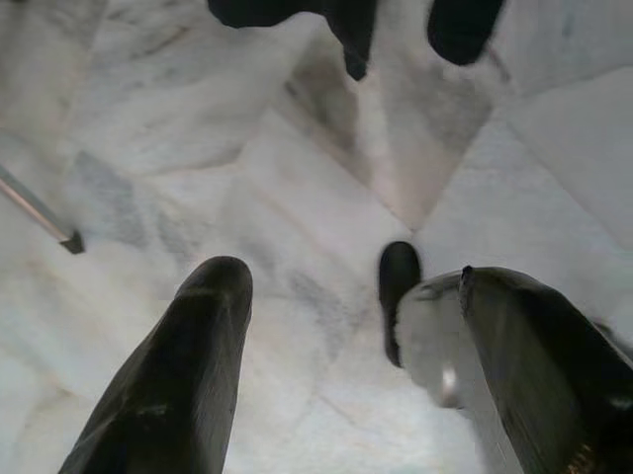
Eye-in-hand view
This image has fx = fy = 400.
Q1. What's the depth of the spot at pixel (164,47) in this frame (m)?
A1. About 0.690 m.

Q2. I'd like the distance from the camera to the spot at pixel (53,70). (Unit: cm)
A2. Roughly 72.2 cm.

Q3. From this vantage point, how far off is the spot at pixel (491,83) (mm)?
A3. Maybe 647 mm.

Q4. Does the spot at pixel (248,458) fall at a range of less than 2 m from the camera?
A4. yes

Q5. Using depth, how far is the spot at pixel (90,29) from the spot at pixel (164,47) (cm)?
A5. Best guess: 15.5 cm.

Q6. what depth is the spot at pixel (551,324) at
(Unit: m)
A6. The depth is 0.068 m.

